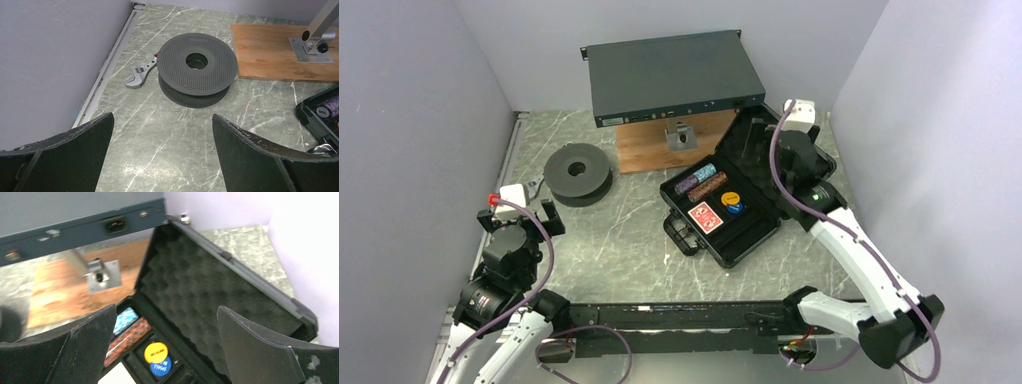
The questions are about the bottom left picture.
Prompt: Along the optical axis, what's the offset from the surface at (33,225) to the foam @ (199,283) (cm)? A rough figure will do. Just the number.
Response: 13

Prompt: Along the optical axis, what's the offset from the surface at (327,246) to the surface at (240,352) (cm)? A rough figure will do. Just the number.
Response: -29

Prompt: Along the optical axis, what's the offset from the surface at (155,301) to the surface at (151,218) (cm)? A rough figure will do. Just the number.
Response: -20

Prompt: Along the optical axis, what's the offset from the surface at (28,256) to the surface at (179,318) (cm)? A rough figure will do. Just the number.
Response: 17

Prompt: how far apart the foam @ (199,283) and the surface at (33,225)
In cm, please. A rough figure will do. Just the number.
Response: 27

